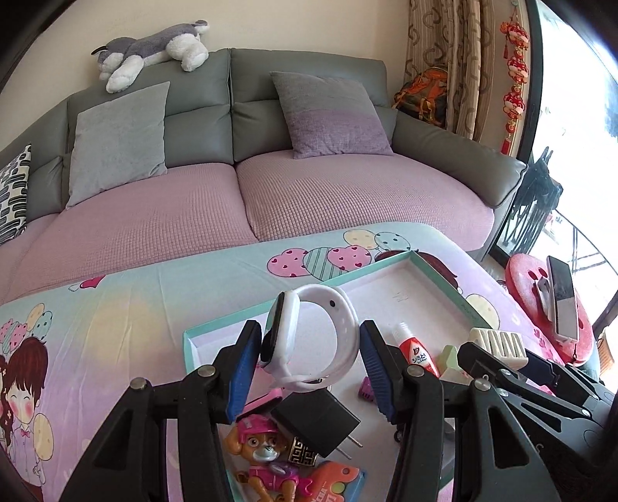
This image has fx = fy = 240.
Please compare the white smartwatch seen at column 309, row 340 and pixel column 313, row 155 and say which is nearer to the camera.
The white smartwatch seen at column 309, row 340.

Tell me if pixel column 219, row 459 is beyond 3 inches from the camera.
No.

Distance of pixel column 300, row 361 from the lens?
About 8.3 inches.

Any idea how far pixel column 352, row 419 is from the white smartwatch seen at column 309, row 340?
About 4.0 inches.

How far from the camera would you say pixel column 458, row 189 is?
About 24.6 inches.

